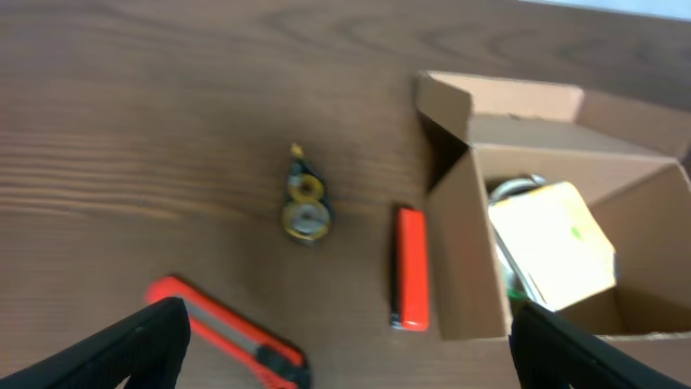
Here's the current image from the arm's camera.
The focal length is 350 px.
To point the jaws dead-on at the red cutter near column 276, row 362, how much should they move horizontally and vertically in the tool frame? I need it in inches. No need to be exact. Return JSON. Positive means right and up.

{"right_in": -2, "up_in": -6}

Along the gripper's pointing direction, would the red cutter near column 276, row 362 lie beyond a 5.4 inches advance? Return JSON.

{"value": false}

